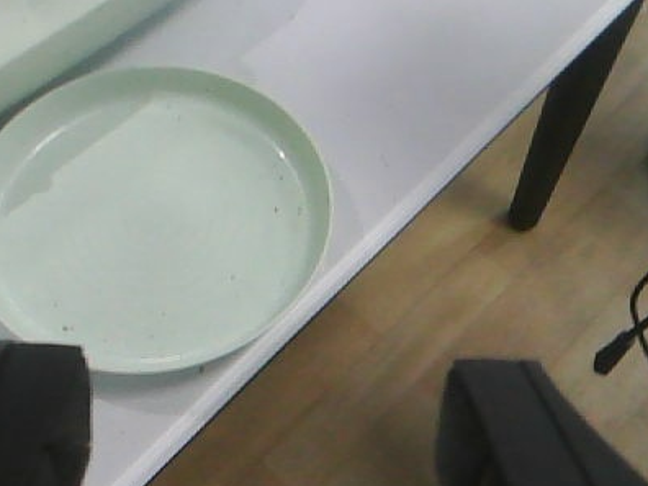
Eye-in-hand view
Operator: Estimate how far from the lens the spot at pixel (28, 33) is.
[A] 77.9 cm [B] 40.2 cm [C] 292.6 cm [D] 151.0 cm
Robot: B
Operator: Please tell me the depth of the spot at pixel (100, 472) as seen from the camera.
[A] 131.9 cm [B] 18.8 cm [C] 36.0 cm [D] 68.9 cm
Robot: C
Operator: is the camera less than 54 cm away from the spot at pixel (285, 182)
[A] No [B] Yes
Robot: B
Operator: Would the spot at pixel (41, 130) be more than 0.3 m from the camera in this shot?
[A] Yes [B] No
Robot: A
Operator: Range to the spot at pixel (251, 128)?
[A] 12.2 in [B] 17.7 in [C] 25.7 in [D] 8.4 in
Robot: B
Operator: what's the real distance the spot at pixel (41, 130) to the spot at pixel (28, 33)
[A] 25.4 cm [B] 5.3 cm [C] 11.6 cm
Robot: B
